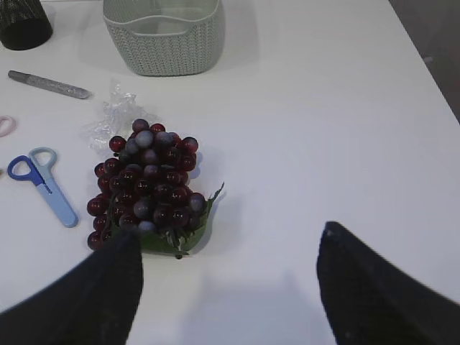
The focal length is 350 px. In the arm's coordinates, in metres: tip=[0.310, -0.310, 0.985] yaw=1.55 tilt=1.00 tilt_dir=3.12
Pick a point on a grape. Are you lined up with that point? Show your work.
Grape: pixel (147, 184)
Going straight down, the gripper lands at: (223, 326)
Offset right in the image: about -0.072 m
Offset up in the image: about 0.119 m
Image right, in the arm's axes = (cos(yaw), sin(yaw)) = (cos(1.55), sin(1.55)) = (0.021, 1.000)
Image up, in the arm's axes = (-sin(yaw), cos(yaw)) = (-1.000, 0.021)
Move = offset right * image right + offset up * image up = -0.072 * (0.021, 1.000) + 0.119 * (-1.000, 0.021) = (-0.121, -0.070) m
Goal = tip + move = (0.310, -0.310) + (-0.121, -0.070) = (0.189, -0.380) m
Distance to move = sqrt((-0.121)^2 + (-0.070)^2) = 0.140 m
Lined up (within 0.02 m)? 0.140 >= 0.02, so no
